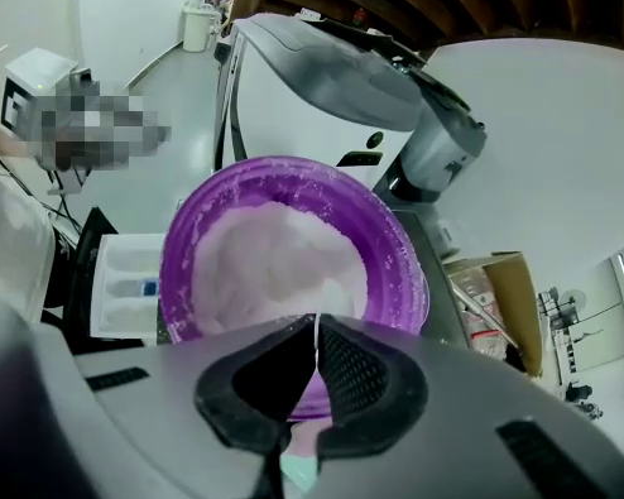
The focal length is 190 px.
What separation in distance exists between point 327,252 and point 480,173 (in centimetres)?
131.3

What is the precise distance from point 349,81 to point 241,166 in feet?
1.016

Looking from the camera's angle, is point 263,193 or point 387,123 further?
point 387,123

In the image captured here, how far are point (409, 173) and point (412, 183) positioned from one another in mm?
62

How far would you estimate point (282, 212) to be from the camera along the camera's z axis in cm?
16.3

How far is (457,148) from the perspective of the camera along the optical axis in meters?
0.639

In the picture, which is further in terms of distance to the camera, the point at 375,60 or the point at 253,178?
the point at 375,60

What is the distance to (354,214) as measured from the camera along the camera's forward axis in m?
0.164

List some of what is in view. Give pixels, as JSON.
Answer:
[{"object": "thin handle", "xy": [318, 330]}]

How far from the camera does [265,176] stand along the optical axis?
137mm

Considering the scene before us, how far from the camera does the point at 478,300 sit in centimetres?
59.5

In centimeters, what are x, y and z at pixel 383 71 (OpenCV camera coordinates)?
(13.7, -34.0, 25.8)

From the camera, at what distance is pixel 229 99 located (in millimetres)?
429

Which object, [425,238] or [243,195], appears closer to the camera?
[243,195]

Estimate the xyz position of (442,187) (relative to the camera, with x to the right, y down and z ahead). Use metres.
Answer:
(0.751, -0.339, 0.916)

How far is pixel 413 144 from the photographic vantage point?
2.365 ft

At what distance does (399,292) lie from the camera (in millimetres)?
141

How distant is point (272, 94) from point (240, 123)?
0.167m
